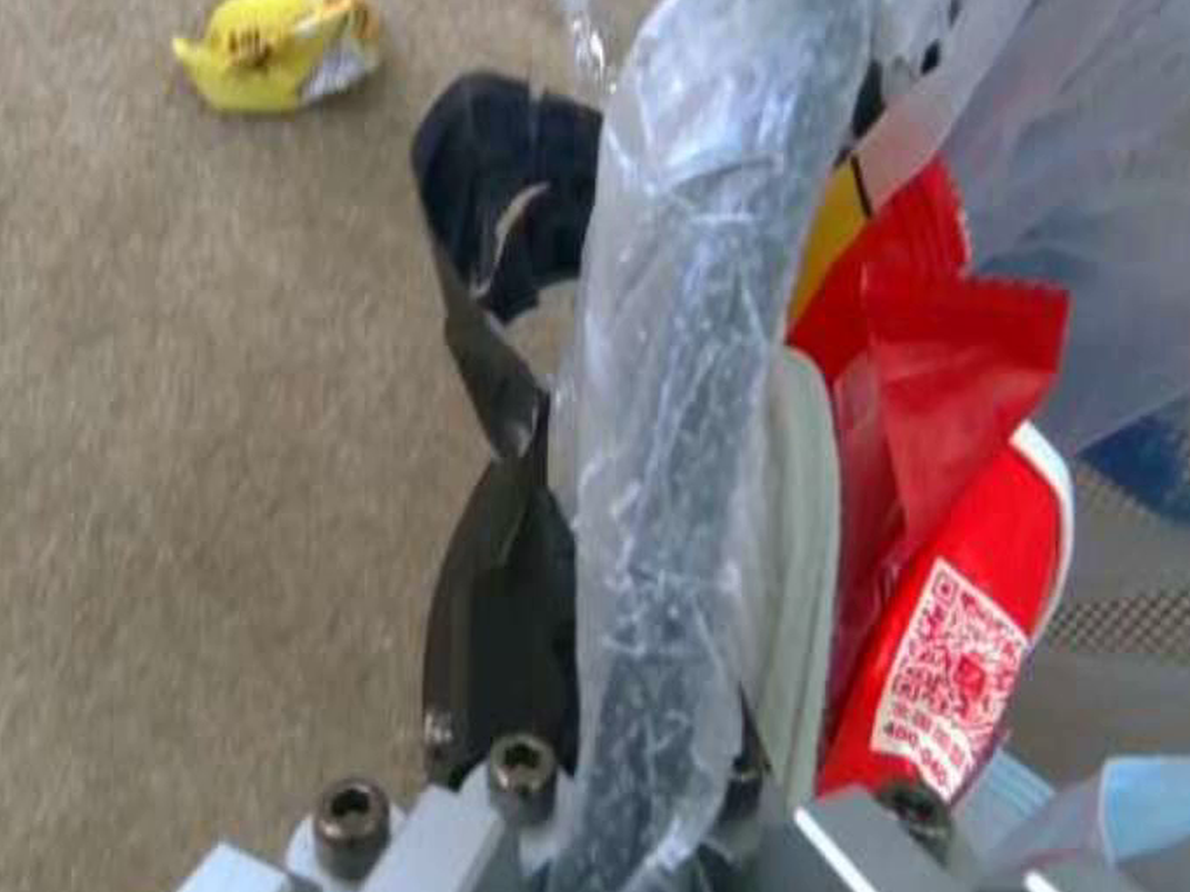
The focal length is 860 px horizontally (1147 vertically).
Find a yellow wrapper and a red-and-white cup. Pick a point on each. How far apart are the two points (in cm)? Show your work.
Yellow wrapper: at (274, 49), depth ≈ 40.6 cm
Red-and-white cup: at (962, 643), depth ≈ 16.1 cm
Difference across the image ≈ 27.3 cm
Depth difference = 40.6 - 16.1 = 24.5 cm
Total distance = √(difference across the image² + depth difference²) = √(27.3² + 24.5²) = 36.7 cm
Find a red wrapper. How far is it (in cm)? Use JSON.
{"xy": [944, 383], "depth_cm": 15.3}
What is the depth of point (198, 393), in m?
0.377
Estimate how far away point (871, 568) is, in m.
0.164
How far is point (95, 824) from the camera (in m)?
0.319
